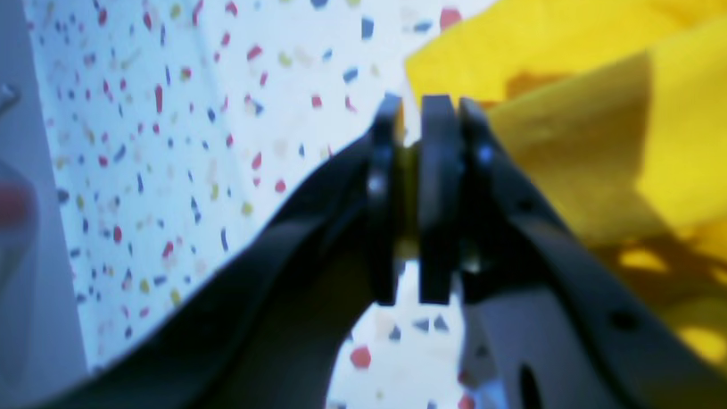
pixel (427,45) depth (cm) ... 22.3
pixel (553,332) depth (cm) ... 6.8
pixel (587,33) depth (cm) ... 17.7
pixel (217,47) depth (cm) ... 32.1
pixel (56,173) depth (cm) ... 45.9
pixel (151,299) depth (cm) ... 37.9
